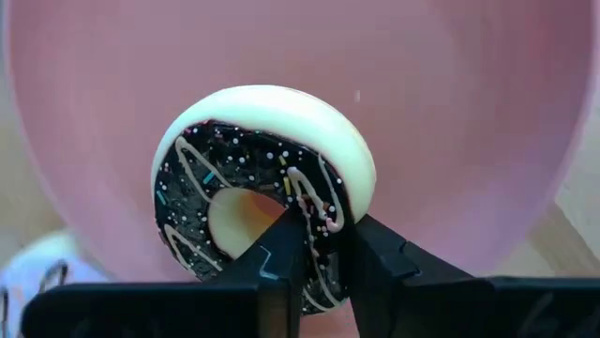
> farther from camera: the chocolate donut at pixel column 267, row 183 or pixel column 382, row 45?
pixel column 382, row 45
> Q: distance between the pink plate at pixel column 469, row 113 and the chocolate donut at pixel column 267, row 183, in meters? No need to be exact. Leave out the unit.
0.10
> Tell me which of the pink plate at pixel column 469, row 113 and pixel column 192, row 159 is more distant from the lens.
pink plate at pixel column 469, row 113
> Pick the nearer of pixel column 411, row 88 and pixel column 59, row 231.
pixel column 411, row 88
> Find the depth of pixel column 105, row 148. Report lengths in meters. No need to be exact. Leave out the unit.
0.15
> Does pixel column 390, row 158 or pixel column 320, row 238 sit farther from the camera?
pixel column 390, row 158
